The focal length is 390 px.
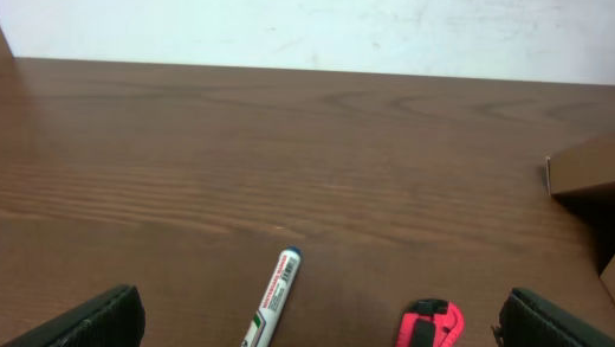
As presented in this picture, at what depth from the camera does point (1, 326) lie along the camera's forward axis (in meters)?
0.255

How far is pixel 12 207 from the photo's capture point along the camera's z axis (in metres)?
0.347

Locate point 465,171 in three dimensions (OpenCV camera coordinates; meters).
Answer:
(0.161, -0.002, 0.387)

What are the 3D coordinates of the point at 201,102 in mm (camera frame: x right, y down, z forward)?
(-139, -94, 510)

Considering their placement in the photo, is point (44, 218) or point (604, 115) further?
point (604, 115)

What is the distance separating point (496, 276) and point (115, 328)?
27.2 centimetres

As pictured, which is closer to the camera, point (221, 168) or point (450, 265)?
point (450, 265)

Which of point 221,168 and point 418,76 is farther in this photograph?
point 418,76

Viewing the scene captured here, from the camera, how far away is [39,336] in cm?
6.9

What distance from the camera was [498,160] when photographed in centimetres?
40.2

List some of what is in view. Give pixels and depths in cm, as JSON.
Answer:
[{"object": "red utility knife", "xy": [423, 344], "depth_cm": 22.8}, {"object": "white wall", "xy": [338, 12], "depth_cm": 53.2}, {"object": "blue-capped marker", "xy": [265, 315], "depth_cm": 24.2}]

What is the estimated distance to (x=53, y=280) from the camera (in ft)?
0.931

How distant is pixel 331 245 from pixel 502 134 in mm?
270

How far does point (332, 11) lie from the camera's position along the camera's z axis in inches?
20.93

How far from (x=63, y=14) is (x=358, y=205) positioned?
554 millimetres

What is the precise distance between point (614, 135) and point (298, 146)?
0.279 meters

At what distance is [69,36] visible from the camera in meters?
0.608

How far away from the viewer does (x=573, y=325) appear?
0.073 m
